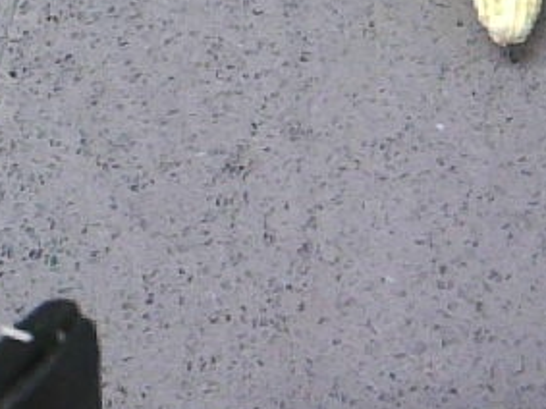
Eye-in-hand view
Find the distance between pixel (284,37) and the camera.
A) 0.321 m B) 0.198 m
A
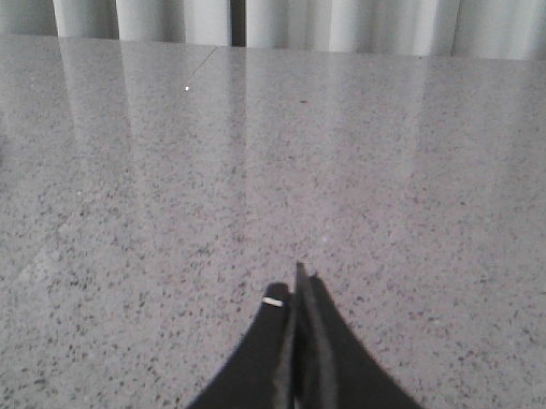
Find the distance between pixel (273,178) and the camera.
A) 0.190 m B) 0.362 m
B
